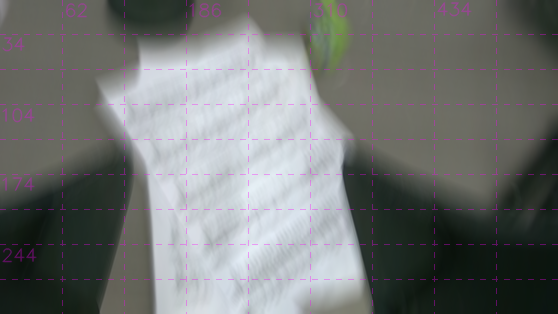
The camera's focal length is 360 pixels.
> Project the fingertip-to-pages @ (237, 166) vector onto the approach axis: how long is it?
5.1 in
